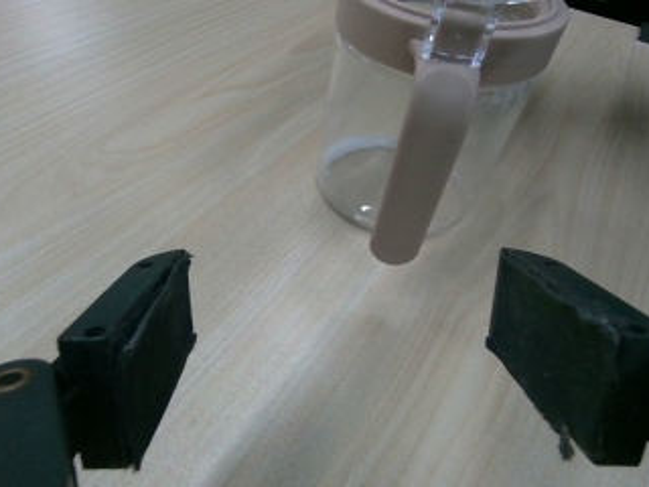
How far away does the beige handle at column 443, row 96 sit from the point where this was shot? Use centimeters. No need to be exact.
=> ~12 centimeters
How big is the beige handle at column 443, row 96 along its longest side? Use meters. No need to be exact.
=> ~0.07 meters
